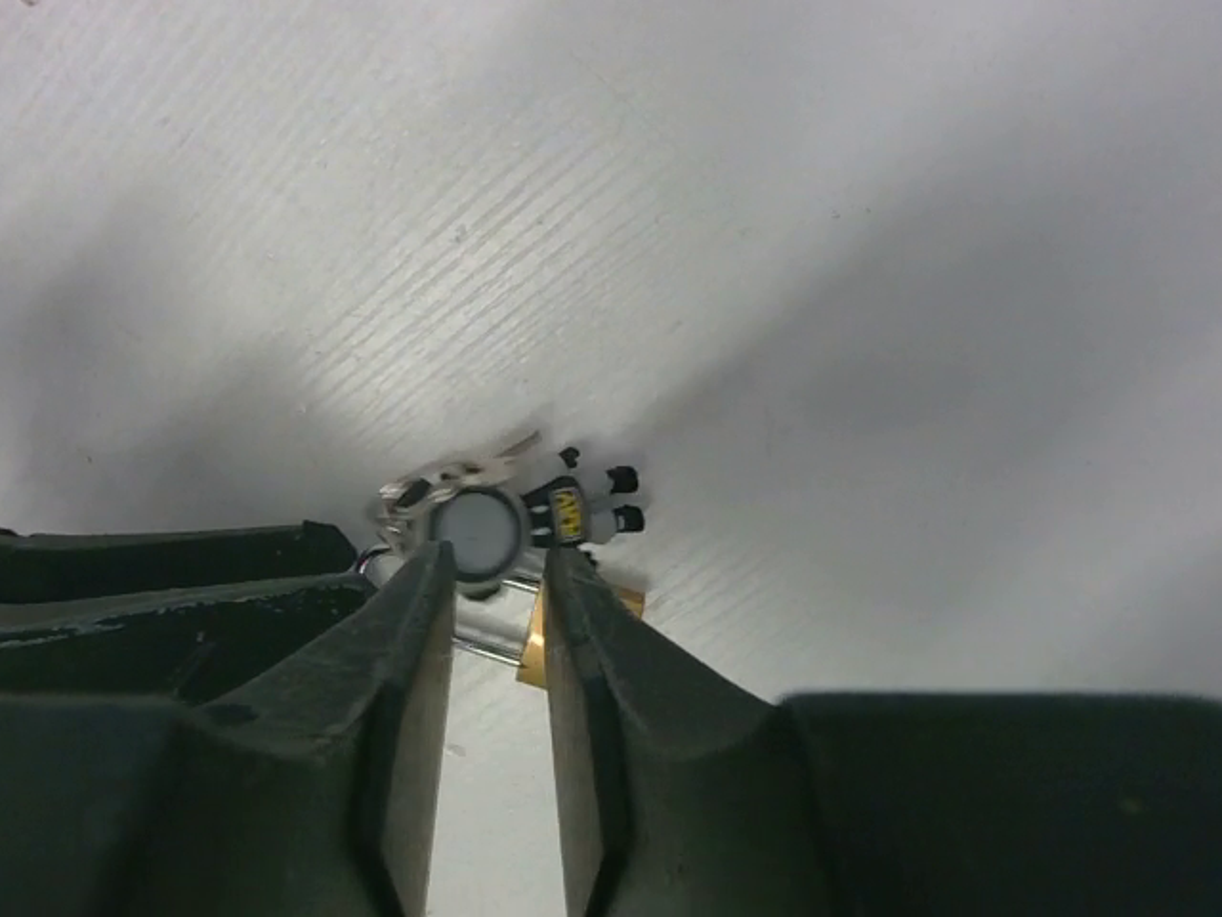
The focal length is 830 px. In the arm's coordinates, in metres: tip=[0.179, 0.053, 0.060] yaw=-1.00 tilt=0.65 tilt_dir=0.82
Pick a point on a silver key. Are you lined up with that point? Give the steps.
Silver key: at (480, 530)
Going straight down, the gripper lands at: (545, 470)
Error right in the image ≈ -0.015 m
Error up in the image ≈ -0.013 m
Image right, in the arm's axes = (cos(yaw), sin(yaw)) = (cos(-1.00), sin(-1.00)) = (0.540, -0.841)
Image up, in the arm's axes = (-sin(yaw), cos(yaw)) = (0.841, 0.540)
Move = error right × image right + error up × image up = -0.015 × (0.540, -0.841) + (-0.013) × (0.841, 0.540) = (-0.019, 0.006) m
Target = tip + move = (0.179, 0.053) + (-0.019, 0.006) = (0.160, 0.059) m
Distance to move = √((-0.019)² + 0.006²) = 0.01992 m
Lined up (within 0.02 m)? 0.01992 < 0.02, so yes
